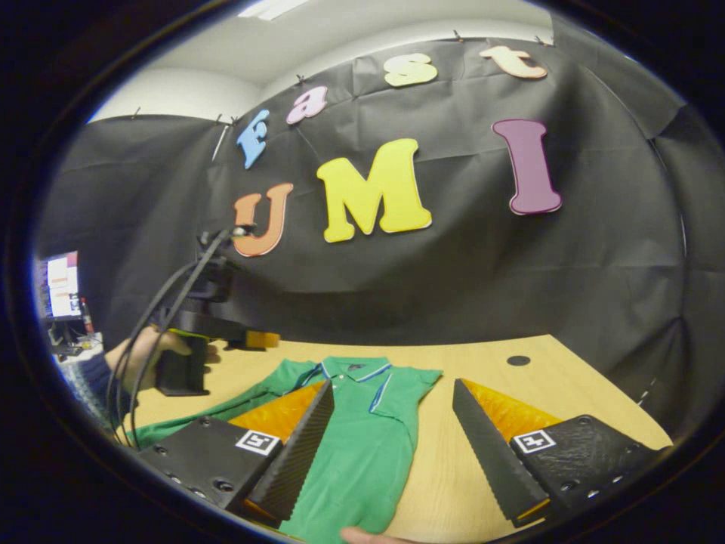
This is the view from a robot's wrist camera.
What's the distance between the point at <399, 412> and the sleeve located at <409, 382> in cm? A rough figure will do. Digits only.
10
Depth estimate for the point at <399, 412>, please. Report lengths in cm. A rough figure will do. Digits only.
32
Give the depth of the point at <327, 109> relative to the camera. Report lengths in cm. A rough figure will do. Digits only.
75
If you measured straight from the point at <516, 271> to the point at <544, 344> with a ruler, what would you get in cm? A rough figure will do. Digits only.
23
